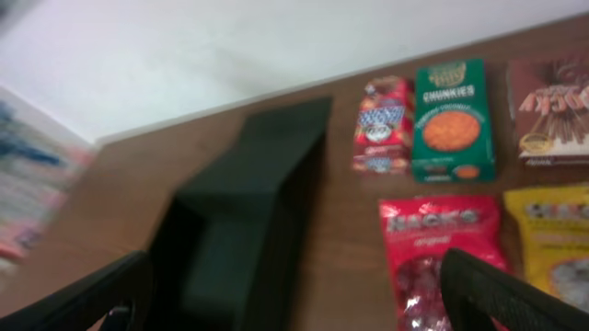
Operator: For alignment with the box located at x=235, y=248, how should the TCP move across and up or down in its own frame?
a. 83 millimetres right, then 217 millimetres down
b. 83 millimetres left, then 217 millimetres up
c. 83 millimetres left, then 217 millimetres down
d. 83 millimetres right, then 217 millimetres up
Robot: c. 83 millimetres left, then 217 millimetres down
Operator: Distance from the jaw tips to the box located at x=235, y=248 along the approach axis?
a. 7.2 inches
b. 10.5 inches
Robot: b. 10.5 inches
